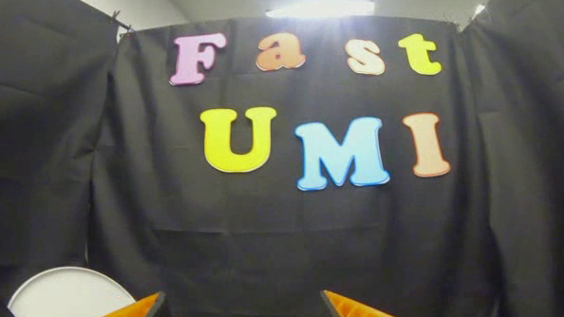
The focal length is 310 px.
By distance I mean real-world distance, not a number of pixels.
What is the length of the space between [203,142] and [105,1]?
1.523 meters

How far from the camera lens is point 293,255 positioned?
1.135 m

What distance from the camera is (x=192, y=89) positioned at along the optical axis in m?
1.370

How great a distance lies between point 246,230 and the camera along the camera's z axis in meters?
1.169

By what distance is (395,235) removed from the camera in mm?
1141

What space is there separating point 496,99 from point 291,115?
0.928 metres

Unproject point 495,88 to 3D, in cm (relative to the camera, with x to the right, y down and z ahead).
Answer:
(95.0, -35.6, 111.3)

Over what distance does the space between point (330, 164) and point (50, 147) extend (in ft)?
3.752

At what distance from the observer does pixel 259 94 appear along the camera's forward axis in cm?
136.5

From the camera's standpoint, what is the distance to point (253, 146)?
128.5 centimetres

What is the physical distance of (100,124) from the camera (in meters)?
1.269

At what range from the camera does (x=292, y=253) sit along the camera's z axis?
1.138 m

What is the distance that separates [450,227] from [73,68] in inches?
71.47

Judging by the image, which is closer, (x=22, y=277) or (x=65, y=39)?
(x=22, y=277)

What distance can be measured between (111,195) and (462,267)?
1.518m

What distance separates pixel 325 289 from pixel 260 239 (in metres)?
0.340

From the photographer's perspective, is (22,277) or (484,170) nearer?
(22,277)

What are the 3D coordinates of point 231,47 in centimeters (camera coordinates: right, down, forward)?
(-24.2, -63.3, 144.5)

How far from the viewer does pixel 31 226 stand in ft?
2.807

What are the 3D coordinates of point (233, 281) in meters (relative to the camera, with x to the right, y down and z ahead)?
(-0.182, 0.546, 1.108)
